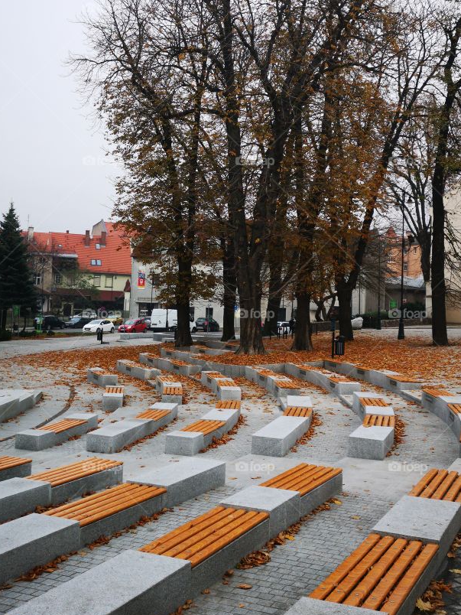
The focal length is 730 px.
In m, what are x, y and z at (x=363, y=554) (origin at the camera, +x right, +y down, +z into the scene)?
(1.06, 1.95, 5.85)

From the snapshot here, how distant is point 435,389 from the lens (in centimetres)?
1560

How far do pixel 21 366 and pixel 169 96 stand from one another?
36.0ft

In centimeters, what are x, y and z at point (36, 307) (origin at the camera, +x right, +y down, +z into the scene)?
(-1334, -1, 5016)

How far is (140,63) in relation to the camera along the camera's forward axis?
26.7 m

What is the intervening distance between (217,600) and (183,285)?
22316 mm

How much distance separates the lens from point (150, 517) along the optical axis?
776 centimetres

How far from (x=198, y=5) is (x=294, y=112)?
5.65 metres

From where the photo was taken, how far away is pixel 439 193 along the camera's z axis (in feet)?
102

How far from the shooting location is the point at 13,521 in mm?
6609

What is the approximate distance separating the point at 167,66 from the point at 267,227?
6.97 meters

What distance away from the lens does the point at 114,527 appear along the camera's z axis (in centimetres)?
719

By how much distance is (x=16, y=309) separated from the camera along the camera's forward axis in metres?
50.5

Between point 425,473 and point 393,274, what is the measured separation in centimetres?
4747

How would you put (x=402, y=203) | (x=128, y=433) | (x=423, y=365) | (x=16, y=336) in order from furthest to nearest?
1. (x=16, y=336)
2. (x=402, y=203)
3. (x=423, y=365)
4. (x=128, y=433)

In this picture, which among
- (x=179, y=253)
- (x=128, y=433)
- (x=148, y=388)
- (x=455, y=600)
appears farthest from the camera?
(x=179, y=253)

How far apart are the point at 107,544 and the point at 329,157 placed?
20333 mm

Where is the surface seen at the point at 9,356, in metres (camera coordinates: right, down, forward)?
(-9.03, 1.99, 29.97)

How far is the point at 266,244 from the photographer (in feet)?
81.2

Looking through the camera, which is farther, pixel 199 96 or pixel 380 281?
pixel 380 281

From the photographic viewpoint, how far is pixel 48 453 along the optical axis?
11425mm

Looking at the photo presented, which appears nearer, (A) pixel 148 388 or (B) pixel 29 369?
(A) pixel 148 388

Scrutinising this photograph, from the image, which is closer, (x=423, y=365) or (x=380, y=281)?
(x=423, y=365)
